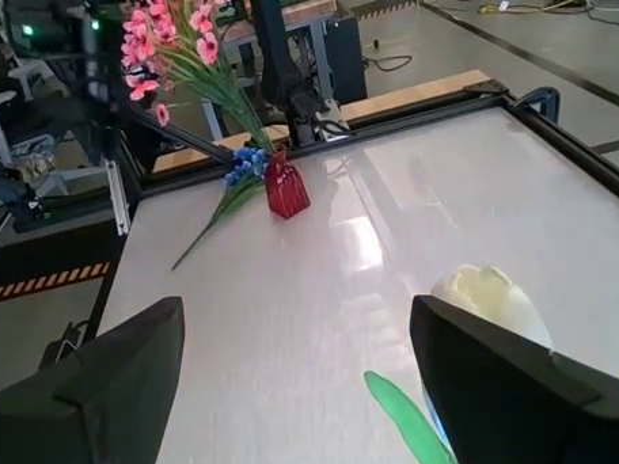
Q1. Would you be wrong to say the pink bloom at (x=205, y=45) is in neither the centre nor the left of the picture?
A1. Yes

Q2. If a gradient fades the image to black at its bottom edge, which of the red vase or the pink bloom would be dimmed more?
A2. The red vase

